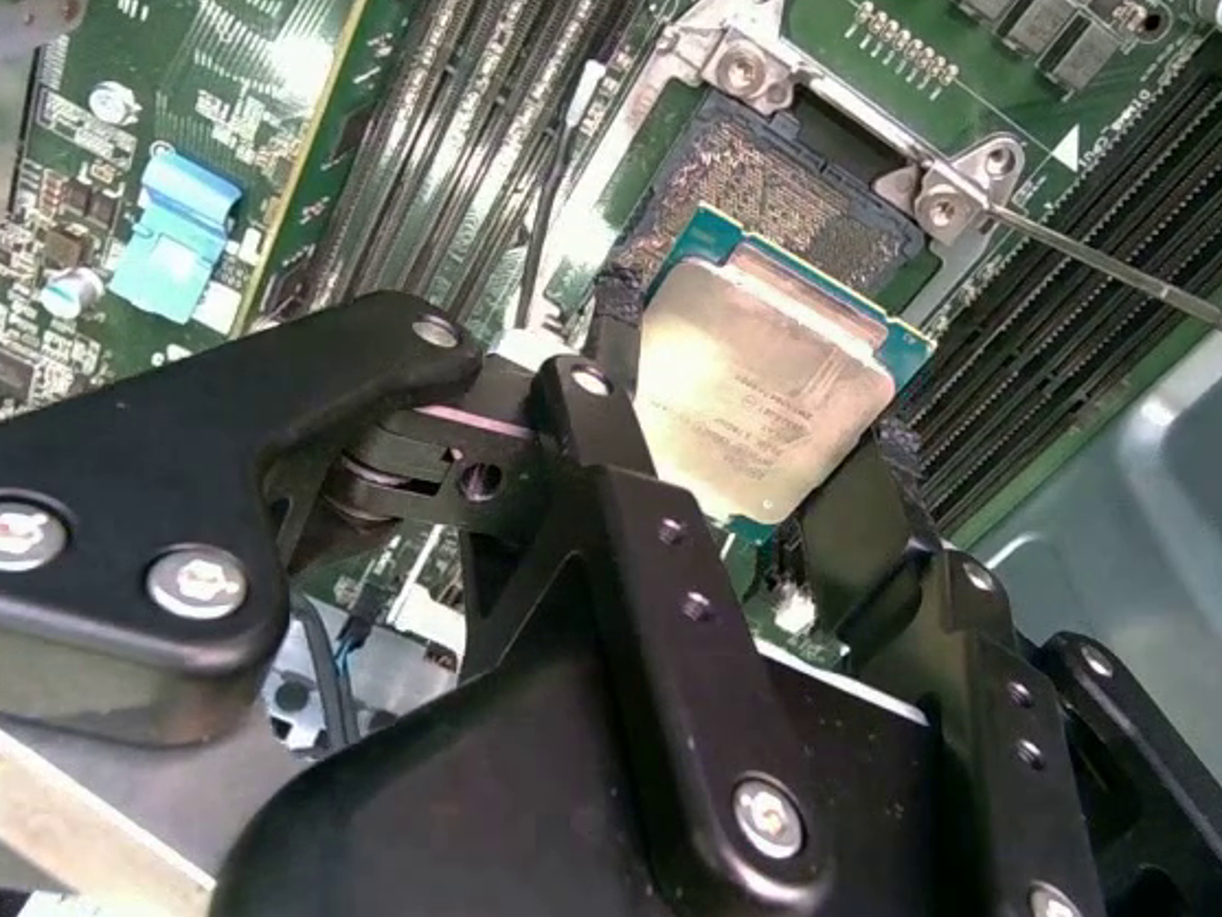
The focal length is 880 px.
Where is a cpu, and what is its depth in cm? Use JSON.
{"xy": [768, 376], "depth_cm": 14.2}
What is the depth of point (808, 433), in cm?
14.8
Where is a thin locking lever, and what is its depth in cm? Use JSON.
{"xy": [1115, 270], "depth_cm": 13.0}
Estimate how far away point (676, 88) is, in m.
0.16
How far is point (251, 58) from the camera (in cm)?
16.0
